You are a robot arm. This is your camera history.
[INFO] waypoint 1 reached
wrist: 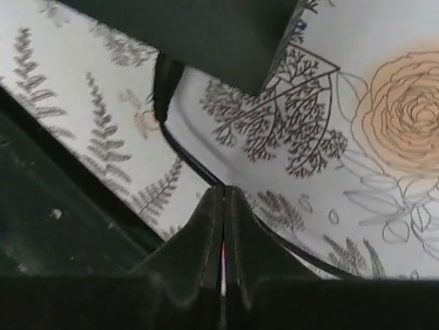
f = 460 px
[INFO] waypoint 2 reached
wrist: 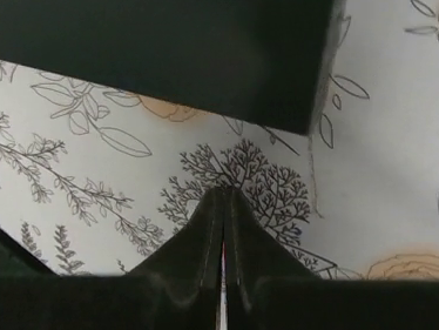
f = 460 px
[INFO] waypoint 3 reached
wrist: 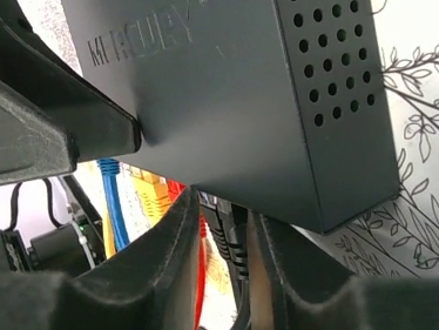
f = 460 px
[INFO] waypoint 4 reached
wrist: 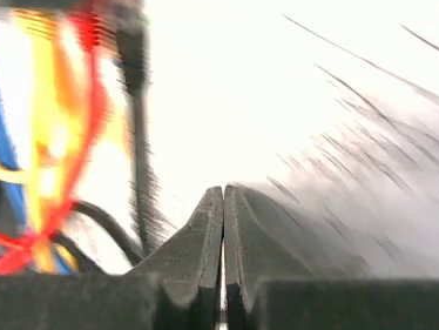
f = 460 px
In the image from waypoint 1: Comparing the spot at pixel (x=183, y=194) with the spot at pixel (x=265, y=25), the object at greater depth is the spot at pixel (x=183, y=194).
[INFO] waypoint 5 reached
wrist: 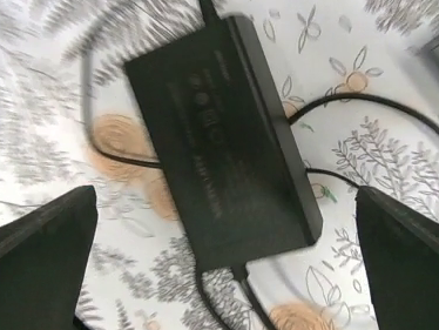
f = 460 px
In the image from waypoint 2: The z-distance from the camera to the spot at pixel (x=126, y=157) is 6.4 inches.
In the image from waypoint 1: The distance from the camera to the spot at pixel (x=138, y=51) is 6.0 inches.
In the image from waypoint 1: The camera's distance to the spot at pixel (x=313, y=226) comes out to 6.4 inches.
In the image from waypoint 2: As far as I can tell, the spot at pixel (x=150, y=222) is 6.8 inches from the camera.
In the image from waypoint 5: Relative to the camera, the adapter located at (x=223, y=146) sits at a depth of 7.8 inches.
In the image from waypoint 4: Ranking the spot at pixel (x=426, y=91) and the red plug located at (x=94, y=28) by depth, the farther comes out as the red plug located at (x=94, y=28).
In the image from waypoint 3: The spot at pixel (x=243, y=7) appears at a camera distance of 3.8 inches.
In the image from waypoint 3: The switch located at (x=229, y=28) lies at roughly 4.1 inches from the camera.
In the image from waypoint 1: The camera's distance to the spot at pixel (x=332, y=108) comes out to 5.5 inches.
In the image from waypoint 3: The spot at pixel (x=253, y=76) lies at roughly 4.0 inches from the camera.
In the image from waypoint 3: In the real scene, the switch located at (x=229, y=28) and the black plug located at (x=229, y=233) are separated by 3.2 inches, point to point.
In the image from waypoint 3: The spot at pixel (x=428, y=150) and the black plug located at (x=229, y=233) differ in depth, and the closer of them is the spot at pixel (x=428, y=150).
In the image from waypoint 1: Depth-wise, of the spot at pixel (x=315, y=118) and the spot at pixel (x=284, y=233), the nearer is the spot at pixel (x=315, y=118).
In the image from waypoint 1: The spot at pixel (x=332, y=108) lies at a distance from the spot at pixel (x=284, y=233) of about 2.0 inches.
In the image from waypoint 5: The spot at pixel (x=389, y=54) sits 8.1 inches from the camera.
